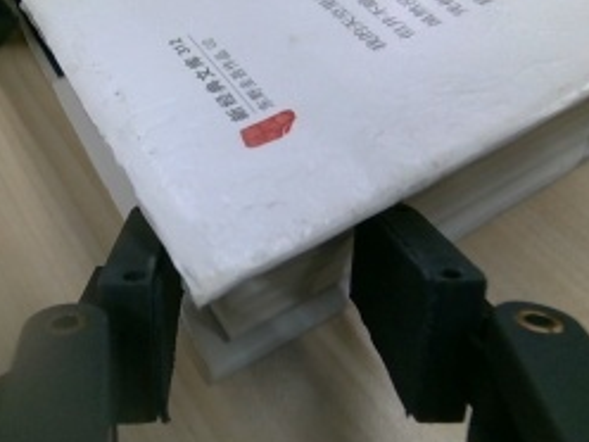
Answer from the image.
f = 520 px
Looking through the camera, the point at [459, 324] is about 7.4 cm away.
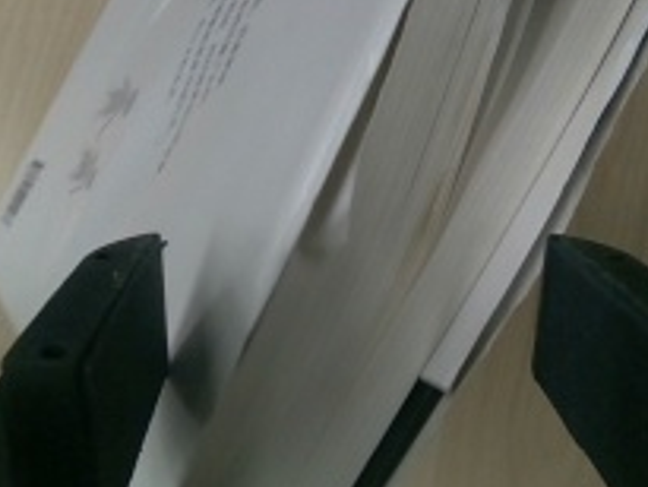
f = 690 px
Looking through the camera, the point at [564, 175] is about 14.9 cm away.
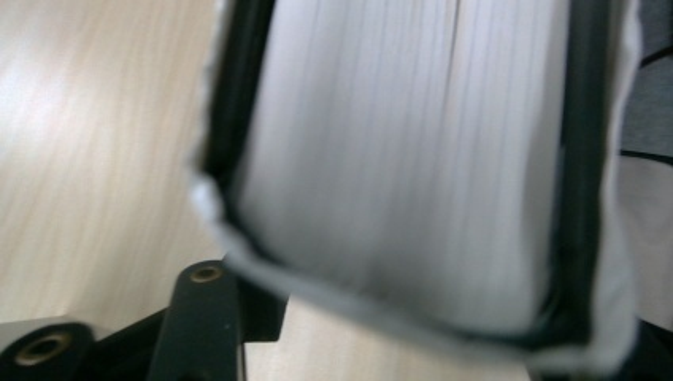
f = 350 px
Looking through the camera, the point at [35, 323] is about 24.1 cm away.
